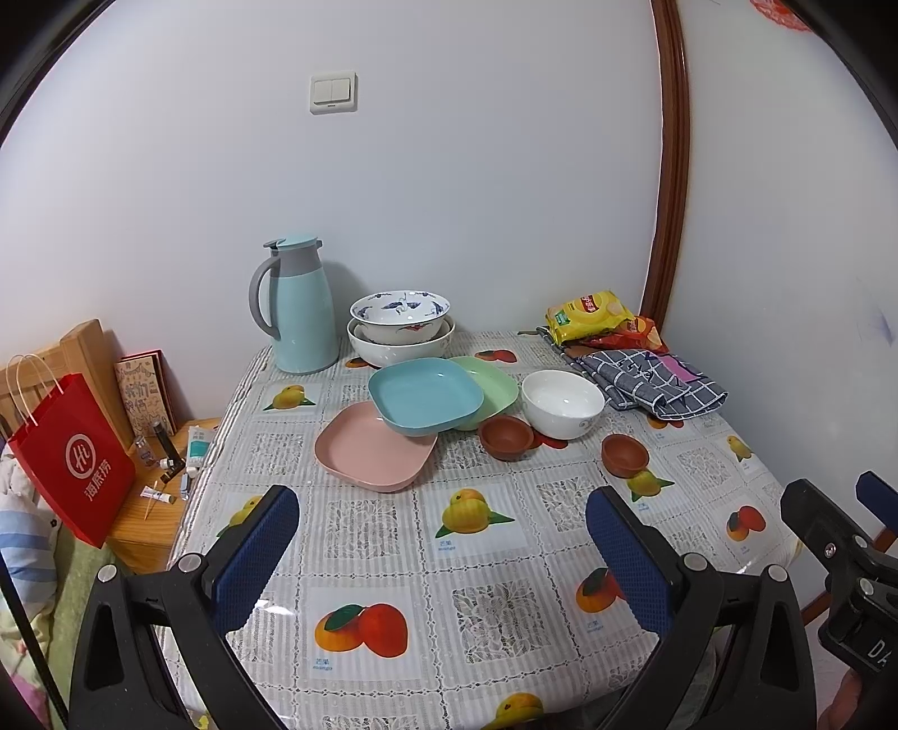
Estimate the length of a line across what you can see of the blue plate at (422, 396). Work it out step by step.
True size: about 13.6 cm
Opposite edges: (378, 408), (475, 382)
Size in pixels = sqrt((475 - 378)^2 + (408 - 382)^2) = 100 px
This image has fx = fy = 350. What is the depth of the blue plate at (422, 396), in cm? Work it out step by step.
Distance from the camera = focal length * true size / size in pixels = 350 * 13.6 / 100 = 47.6 cm
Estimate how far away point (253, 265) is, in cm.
58.9
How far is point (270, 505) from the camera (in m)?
0.09
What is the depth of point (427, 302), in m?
0.66
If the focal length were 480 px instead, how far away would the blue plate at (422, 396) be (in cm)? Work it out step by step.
Distance from the camera = focal length * true size / size in pixels = 480 * 13.6 / 100 = 65.3 cm
